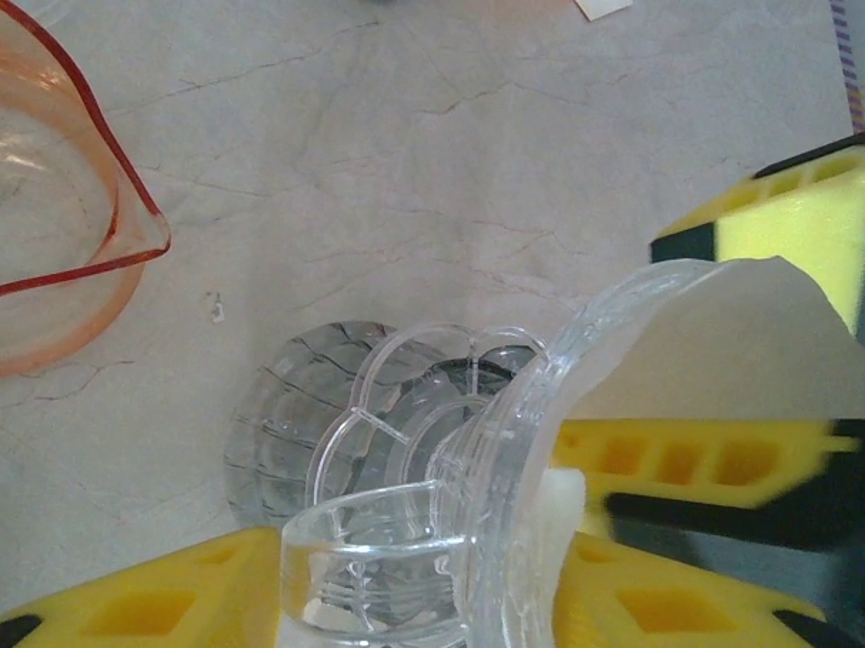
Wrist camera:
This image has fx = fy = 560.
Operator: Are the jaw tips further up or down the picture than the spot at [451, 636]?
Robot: up
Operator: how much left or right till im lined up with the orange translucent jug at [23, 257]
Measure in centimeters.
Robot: 13.3 to the left
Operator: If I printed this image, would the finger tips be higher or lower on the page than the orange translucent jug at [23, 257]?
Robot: lower
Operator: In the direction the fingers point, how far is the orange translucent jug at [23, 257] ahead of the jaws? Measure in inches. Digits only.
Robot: 4.8
